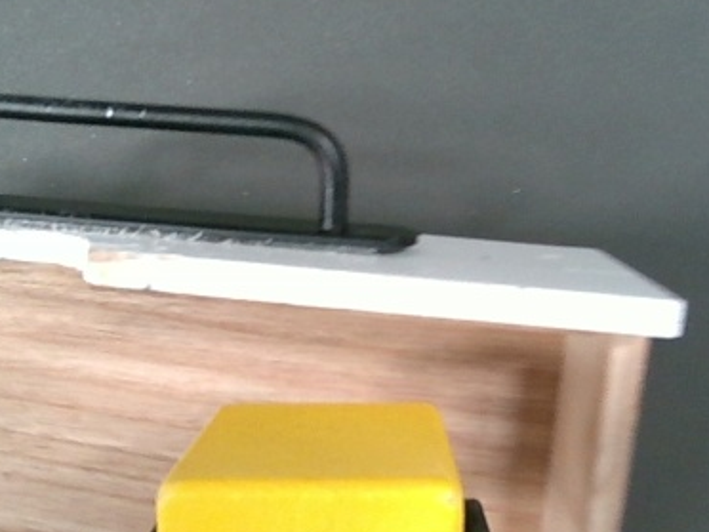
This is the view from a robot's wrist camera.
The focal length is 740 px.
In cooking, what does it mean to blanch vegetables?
Boil briefly, then cool in ice water
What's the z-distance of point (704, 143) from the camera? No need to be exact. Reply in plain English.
The z-distance from the camera to point (704, 143) is 34cm.
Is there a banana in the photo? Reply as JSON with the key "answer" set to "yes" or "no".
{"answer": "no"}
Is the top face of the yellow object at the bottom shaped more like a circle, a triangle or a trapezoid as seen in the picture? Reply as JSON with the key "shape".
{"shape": "trapezoid"}
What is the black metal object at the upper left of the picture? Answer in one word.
Handle
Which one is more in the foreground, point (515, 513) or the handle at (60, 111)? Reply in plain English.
Looking at point (515, 513) and the handle at (60, 111), what sits nearer the lens is the handle at (60, 111).
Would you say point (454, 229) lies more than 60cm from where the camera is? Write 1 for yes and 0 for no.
0
